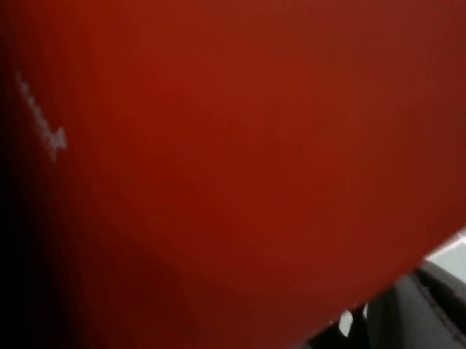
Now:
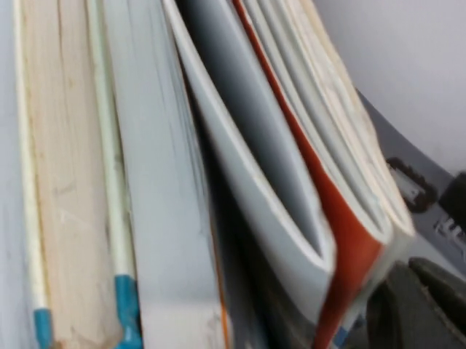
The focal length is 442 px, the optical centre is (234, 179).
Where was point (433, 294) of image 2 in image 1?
on the gripper
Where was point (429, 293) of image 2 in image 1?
on the gripper
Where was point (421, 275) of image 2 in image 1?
on the gripper
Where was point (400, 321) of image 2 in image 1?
on the gripper
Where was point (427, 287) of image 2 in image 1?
on the gripper
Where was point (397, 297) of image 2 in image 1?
on the gripper
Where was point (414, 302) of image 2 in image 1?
on the gripper
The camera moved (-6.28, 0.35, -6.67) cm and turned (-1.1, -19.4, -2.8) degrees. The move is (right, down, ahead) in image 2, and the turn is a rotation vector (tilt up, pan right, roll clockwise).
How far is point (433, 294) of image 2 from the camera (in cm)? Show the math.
In image 1: it moves with the camera, so can't triangulate
Estimated depth: about 9.6 cm
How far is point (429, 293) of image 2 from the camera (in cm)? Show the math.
In image 1: it moves with the camera, so can't triangulate
Estimated depth: about 9.4 cm
